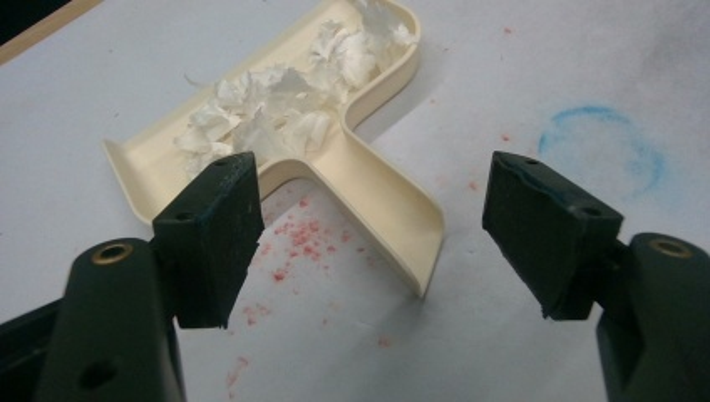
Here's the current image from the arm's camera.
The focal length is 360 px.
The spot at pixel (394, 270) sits 14.4 cm from the camera.
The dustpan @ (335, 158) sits 17.8 cm from the camera.
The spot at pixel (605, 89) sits 16.4 cm from the camera.
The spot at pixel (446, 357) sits 12.7 cm from the camera.
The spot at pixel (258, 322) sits 14.9 cm from the camera.
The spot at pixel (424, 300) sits 13.8 cm from the camera.
